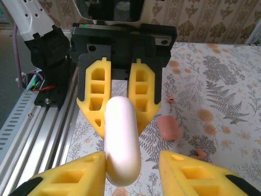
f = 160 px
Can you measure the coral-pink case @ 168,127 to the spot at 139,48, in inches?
Approximately 10.1 inches.
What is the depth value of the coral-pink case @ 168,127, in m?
0.356 metres, roughly.
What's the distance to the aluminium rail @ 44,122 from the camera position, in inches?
Roughly 14.8 inches.
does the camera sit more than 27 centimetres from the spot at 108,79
no
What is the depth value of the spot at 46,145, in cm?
Roughly 34.4 centimetres.
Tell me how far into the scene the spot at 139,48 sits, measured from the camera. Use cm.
About 13.7 centimetres.
